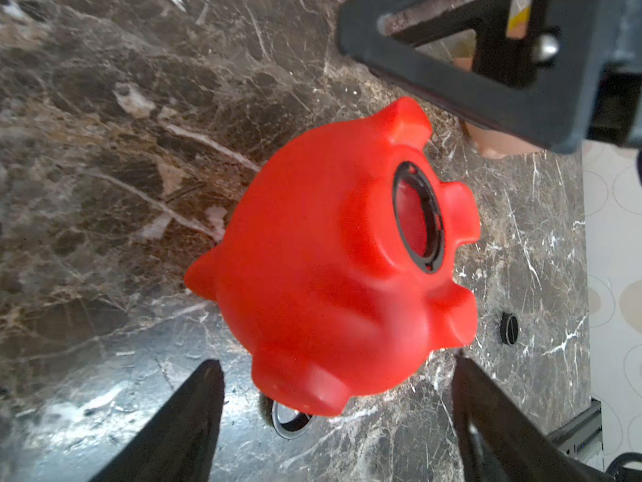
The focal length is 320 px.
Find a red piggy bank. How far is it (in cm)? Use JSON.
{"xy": [325, 275], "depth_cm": 9.9}
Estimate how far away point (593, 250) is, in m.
0.701
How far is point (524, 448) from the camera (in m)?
0.062
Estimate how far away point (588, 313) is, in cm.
68.4
